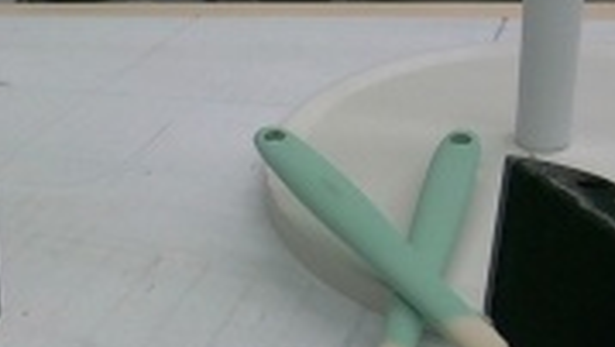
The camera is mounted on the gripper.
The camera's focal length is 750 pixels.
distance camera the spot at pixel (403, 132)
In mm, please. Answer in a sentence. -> The camera is 305 mm from the spot at pixel (403, 132).
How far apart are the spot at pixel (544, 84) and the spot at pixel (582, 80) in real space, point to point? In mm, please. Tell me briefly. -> Close to 60 mm.
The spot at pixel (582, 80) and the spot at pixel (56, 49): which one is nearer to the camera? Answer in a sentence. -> The spot at pixel (582, 80) is the nearer one.
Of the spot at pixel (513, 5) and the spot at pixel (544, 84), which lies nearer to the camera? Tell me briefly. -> The spot at pixel (544, 84), I think.
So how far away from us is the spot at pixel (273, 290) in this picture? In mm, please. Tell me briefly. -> Somewhere near 245 mm.
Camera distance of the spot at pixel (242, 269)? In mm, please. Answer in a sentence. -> The camera is 256 mm from the spot at pixel (242, 269).
